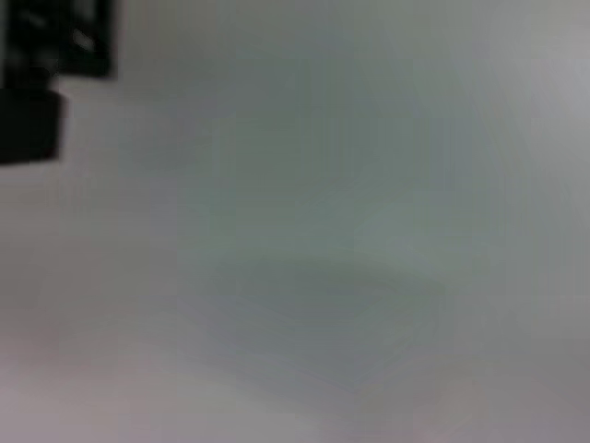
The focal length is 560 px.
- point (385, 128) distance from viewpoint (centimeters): 24.3
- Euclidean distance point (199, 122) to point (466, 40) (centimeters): 12.3
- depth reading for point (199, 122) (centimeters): 24.6
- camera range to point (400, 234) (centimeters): 23.4
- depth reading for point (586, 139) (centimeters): 23.9
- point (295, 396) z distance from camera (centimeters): 22.2
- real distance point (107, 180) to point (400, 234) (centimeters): 12.6
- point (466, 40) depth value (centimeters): 24.9
